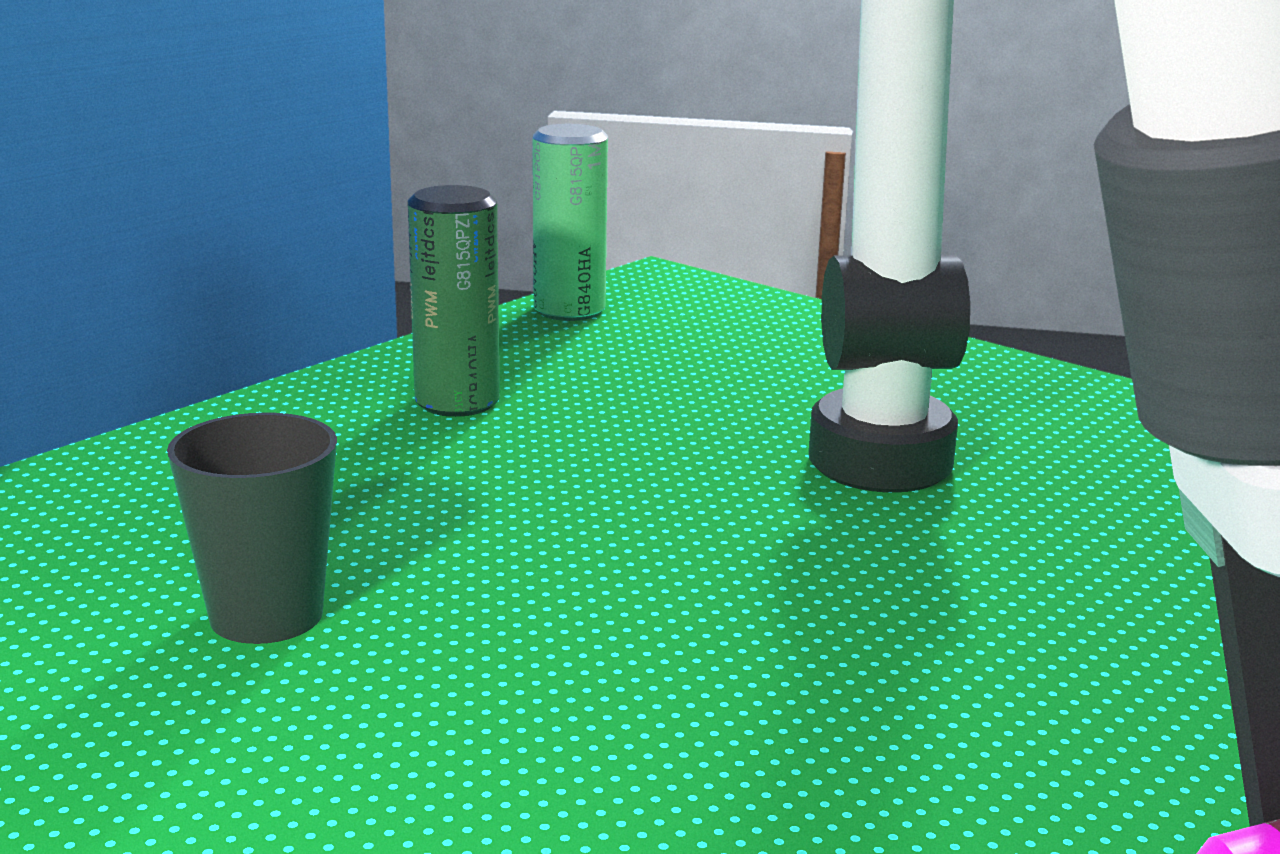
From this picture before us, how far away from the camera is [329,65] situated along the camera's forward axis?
140.6cm

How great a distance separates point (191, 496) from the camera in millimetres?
683

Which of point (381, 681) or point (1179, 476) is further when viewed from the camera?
point (381, 681)

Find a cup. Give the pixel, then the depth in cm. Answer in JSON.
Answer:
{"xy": [258, 520], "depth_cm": 68.2}

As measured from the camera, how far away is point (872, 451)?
0.87m

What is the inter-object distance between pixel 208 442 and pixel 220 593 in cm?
7.2

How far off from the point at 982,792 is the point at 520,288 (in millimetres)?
3658

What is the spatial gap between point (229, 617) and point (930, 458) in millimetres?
390

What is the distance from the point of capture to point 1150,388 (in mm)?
343

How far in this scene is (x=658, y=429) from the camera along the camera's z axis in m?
0.96

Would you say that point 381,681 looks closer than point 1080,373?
Yes

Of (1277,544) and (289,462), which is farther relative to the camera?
(289,462)

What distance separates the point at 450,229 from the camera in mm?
919

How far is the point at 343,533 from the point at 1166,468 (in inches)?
18.64

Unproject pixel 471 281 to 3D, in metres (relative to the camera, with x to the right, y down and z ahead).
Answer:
(-0.100, -0.086, 0.934)

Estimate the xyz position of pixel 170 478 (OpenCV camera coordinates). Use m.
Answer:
(-0.261, 0.029, 0.876)

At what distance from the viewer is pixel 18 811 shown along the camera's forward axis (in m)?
0.60

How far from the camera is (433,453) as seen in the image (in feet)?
3.01
